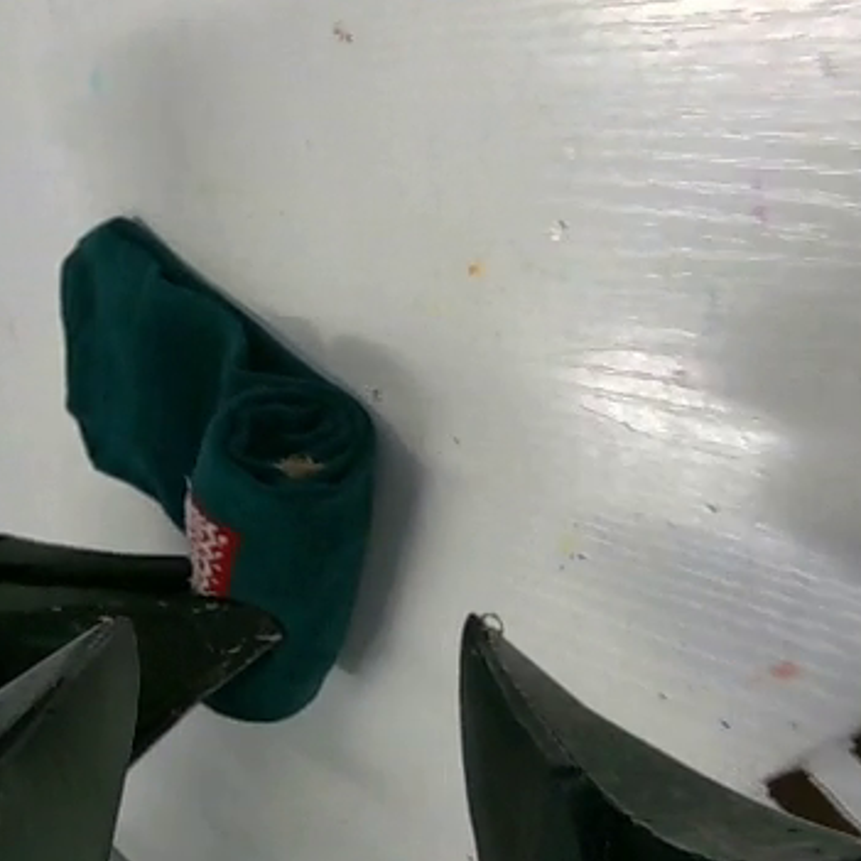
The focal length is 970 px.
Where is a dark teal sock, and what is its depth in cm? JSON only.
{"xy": [251, 410], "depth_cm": 22.5}
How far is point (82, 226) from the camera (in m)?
0.306
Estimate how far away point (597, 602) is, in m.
0.192
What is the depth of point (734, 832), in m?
0.071
